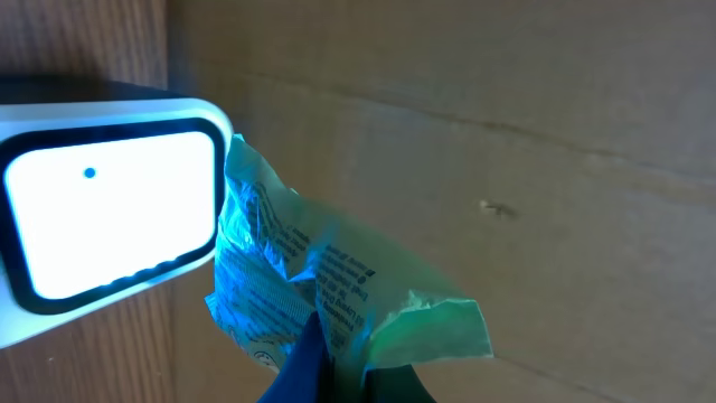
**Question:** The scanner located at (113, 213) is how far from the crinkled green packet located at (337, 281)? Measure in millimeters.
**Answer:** roughly 111 mm

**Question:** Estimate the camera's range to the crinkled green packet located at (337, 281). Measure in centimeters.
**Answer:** Around 8.2 cm.

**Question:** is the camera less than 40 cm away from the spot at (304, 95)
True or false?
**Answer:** True

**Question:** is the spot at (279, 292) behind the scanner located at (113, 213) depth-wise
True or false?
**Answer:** False

